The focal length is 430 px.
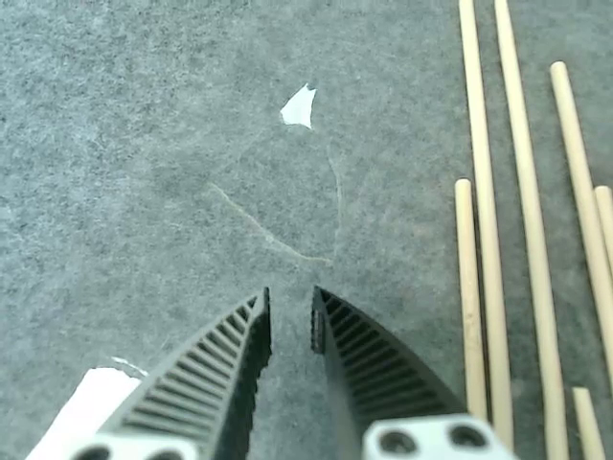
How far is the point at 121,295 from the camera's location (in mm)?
160

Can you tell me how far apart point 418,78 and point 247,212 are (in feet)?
0.297

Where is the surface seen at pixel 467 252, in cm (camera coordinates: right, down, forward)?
(5.8, 0.8, 15.6)

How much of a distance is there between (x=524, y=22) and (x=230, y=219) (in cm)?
15.1

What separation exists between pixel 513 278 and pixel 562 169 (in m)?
0.049

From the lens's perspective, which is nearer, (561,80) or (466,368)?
(466,368)

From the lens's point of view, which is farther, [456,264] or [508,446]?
[456,264]

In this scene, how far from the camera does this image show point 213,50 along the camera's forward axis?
0.620 feet

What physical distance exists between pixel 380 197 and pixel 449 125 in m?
0.042

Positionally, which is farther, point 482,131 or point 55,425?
point 482,131

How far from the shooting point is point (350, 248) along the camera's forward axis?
0.530ft

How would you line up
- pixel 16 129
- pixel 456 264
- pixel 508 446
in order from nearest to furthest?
pixel 508 446
pixel 456 264
pixel 16 129

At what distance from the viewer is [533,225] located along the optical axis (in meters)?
0.158

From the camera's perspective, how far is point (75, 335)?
0.511ft

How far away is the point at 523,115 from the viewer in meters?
0.170

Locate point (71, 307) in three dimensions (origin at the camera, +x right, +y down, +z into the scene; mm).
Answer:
(-86, 28, 159)

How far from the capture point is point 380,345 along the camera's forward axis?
0.344ft

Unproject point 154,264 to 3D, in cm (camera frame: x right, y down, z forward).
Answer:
(-5.7, 1.3, 16.3)

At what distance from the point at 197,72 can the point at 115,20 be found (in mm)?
48

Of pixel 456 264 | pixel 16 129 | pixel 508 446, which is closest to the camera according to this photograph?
pixel 508 446

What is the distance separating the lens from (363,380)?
93 mm

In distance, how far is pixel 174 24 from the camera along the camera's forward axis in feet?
0.635

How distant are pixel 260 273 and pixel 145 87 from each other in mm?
96
